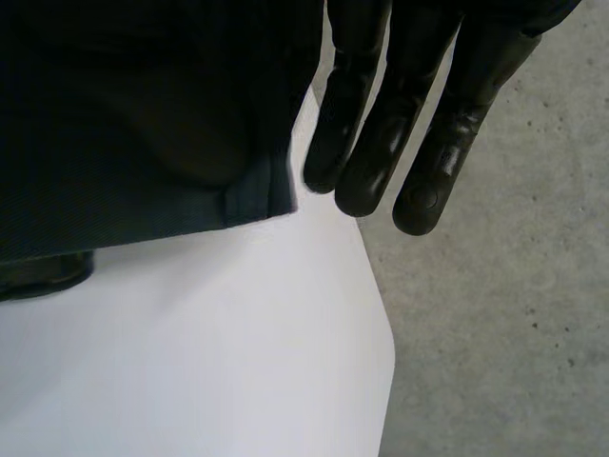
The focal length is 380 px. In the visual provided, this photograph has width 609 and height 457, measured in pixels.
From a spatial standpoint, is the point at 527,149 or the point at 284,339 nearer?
the point at 284,339

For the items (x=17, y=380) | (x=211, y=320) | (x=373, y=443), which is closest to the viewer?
(x=17, y=380)

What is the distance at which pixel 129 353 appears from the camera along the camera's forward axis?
0.167m

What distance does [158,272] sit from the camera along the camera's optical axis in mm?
195

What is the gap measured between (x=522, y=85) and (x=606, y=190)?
17.2cm

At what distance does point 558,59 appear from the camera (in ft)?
1.487

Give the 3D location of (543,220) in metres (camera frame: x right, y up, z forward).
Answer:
(0.330, 0.007, 0.505)

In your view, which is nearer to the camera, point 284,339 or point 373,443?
point 284,339

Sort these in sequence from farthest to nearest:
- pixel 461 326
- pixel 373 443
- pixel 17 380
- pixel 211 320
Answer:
pixel 461 326, pixel 373 443, pixel 211 320, pixel 17 380

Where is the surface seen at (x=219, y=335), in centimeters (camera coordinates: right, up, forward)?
(-4.9, -6.6, 22.4)

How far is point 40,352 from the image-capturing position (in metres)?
0.134

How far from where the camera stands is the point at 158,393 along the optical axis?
0.176 m

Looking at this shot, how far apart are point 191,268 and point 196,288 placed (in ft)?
0.037

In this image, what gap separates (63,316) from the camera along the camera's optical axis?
0.475 ft

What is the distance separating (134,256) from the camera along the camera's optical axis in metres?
0.183

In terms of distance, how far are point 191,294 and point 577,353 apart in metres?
0.576

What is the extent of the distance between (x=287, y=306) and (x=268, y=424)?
92mm

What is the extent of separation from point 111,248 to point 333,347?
26.4 centimetres

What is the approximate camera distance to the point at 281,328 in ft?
0.959

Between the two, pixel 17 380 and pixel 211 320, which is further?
pixel 211 320

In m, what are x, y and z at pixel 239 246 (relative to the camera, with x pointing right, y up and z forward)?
(-0.044, -0.015, 0.270)

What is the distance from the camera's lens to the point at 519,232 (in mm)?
520

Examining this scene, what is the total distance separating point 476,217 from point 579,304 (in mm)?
183
